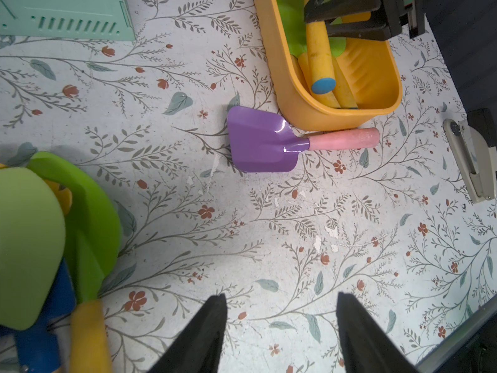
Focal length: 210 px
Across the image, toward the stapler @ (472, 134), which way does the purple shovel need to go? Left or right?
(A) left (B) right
B

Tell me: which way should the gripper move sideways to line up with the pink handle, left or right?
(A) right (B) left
A

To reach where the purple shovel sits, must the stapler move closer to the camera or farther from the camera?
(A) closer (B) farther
A

